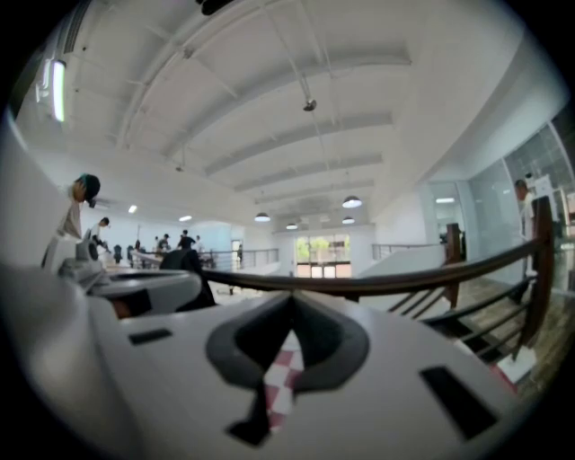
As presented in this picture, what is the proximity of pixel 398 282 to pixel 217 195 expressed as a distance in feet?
18.53

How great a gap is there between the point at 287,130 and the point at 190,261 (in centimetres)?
334.2

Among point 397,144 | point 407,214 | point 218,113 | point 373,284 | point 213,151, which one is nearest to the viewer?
point 373,284

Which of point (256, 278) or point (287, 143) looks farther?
point (287, 143)

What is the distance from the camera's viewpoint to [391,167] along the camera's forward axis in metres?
3.02

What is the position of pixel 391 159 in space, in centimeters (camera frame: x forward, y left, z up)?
(289.6, -268.4, 178.7)

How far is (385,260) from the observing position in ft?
5.47

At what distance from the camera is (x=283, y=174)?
4534mm

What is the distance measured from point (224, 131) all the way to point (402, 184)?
439.4 centimetres

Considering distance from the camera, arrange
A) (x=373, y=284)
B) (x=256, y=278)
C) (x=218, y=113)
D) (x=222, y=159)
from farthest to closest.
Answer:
(x=222, y=159)
(x=218, y=113)
(x=256, y=278)
(x=373, y=284)

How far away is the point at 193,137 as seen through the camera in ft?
7.64

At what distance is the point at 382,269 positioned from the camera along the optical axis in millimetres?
1635

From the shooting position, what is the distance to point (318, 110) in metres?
2.22

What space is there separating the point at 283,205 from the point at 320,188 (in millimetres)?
1772

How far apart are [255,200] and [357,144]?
14.845 ft

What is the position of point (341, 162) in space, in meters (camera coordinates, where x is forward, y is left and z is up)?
(3.823, -1.594, 1.998)

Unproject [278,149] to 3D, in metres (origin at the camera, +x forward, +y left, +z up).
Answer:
(3.346, 0.333, 2.071)

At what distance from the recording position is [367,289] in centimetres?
43.7

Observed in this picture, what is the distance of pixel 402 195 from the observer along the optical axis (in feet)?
9.38

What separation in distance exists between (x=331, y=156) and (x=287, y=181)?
5.926 feet

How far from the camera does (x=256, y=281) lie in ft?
2.01

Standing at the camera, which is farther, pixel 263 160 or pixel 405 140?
pixel 263 160
